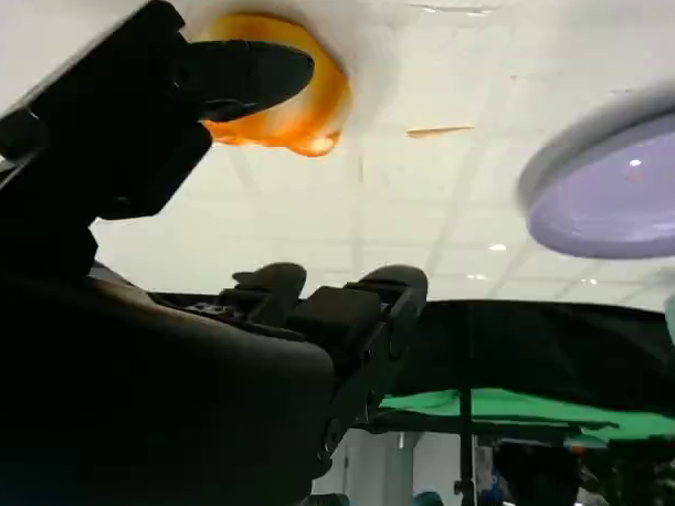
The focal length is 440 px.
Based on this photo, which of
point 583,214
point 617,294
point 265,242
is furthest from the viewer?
point 617,294

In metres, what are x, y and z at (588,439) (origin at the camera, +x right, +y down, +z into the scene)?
(0.795, 0.592, 1.345)

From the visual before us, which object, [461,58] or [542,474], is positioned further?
[542,474]

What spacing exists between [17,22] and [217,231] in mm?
240

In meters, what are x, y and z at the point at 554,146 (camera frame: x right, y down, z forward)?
(0.147, -0.072, 0.291)

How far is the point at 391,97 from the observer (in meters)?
0.260

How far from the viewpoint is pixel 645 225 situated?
0.365 metres

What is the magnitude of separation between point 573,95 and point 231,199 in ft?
0.886

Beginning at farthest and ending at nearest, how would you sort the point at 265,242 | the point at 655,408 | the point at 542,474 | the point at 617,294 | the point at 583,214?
the point at 542,474
the point at 655,408
the point at 617,294
the point at 265,242
the point at 583,214

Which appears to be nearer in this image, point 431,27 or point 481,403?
point 431,27

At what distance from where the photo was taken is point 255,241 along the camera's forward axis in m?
0.458

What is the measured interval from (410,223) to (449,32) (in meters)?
0.205

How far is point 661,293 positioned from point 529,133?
393 mm

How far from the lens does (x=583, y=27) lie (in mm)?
208

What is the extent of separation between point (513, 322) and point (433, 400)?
237 millimetres

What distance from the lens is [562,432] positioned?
4.173 feet

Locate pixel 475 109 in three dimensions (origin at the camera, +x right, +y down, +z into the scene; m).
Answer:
(0.084, -0.088, 0.264)

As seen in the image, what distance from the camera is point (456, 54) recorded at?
0.228 meters

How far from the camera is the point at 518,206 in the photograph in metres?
0.363

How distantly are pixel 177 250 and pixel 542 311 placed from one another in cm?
76.6

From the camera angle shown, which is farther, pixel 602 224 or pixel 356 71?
pixel 602 224

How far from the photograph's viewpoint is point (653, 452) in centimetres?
325.1

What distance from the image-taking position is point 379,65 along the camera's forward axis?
23.8cm
